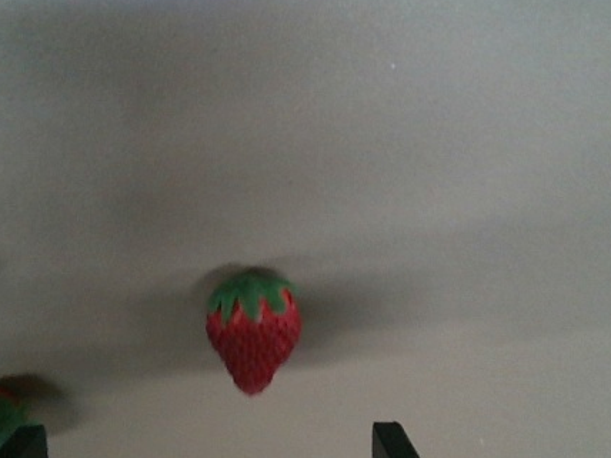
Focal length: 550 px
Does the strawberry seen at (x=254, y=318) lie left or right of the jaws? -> Right
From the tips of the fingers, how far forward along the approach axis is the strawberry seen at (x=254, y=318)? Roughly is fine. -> 2cm
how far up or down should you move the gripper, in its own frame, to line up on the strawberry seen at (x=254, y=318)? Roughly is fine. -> Up 3cm
